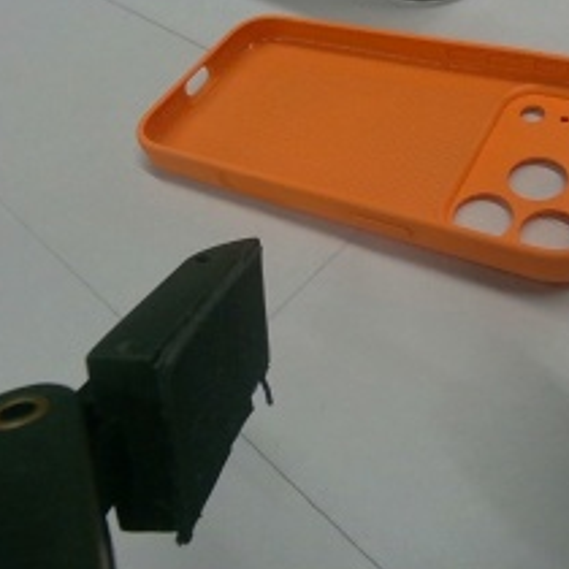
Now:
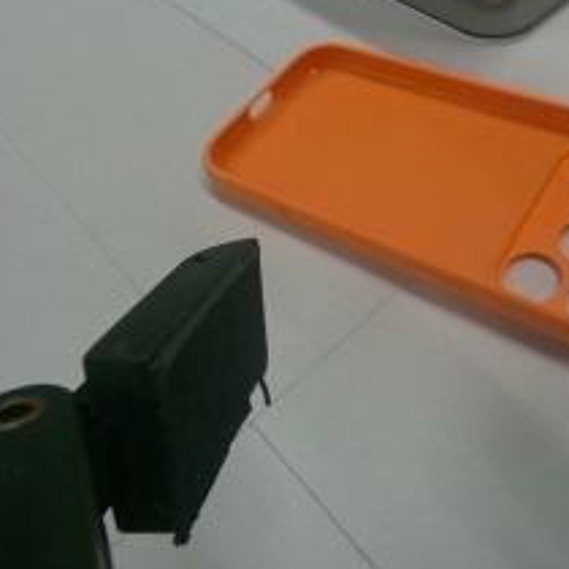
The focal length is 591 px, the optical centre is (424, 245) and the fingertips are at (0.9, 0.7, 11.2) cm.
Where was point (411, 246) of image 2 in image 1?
[358, 200]
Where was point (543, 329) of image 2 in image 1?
[497, 264]
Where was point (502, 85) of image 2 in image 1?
[441, 37]
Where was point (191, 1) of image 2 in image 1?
out of view
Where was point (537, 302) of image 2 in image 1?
[491, 237]
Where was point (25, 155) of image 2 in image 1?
out of view
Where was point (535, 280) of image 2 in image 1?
[486, 218]
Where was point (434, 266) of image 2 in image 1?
[380, 211]
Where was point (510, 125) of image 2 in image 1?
[452, 77]
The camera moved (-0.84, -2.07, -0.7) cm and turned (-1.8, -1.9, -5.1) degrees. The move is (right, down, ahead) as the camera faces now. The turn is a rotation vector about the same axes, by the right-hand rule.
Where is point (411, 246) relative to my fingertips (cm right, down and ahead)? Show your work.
In image 1: (358, 200)
Lens distortion: small
With the camera's turn undone = (358, 200) rotated by (1.8, 1.9, 5.1) degrees = (383, 177)
Shift in y = 177 − 246 = -69 px
Pixels from centre = 177 − 245 = -68 px
Depth = (focal length × move down − pixels from centre × move ahead) ÷ shift = (591 × (-2.07) − (-68) × (-0.7)) ÷ (-69) = (-1223.37 − 47.6) ÷ (-69) = -1270.97 ÷ (-69) = 18.4 cm
Right of the camera = (x − centre x) × depth ÷ focal length = (411 − 424) × 18.4 ÷ 591 = -0.4 cm
Down from the camera = (y − centre y) × depth ÷ focal length = (246 − 245) × 18.4 ÷ 591 = 0.0 cm
Offset = (right, down, depth) − fingertips = (-0.4, 0.0, 18.4) − (0.9, 0.7, 11.2) = (-1.3, -0.7, 7.2) cm
Would closing now pinch that exact spot? no
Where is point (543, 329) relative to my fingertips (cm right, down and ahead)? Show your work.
In image 1: (497, 264)
Lens distortion: small
With the camera's turn undone = (497, 264) rotated by (1.8, 1.9, 5.1) degrees = (516, 253)
Shift in y = 253 − 329 = -76 px
Pixels from centre = 253 − 245 = 8 px
Depth = (focal length × move down − pixels from centre × move ahead) ÷ shift = (591 × (-2.07) − 8 × (-0.7)) ÷ (-76) = (-1223.37 − (-5.6)) ÷ (-76) = -1217.77 ÷ (-76) = 16.0 cm
Right of the camera = (x − centre x) × depth ÷ focal length = (543 − 424) × 16.0 ÷ 591 = 3.2 cm
Down from the camera = (y − centre y) × depth ÷ focal length = (329 − 245) × 16.0 ÷ 591 = 2.3 cm
Offset = (right, down, depth) − fingertips = (3.2, 2.3, 16.0) − (0.9, 0.7, 11.2) = (2.3, 1.6, 4.8) cm
Would closing now pinch that exact spot? no
